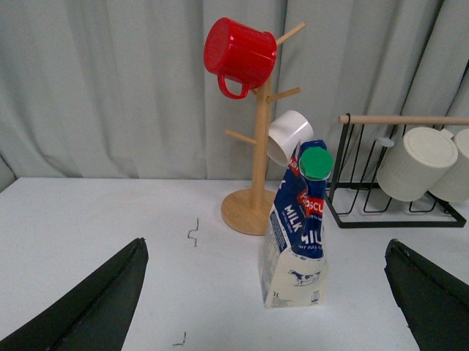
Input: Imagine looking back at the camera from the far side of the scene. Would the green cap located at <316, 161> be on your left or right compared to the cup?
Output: Left
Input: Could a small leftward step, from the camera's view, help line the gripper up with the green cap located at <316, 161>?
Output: No
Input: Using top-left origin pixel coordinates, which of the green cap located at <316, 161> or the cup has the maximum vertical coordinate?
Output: The green cap
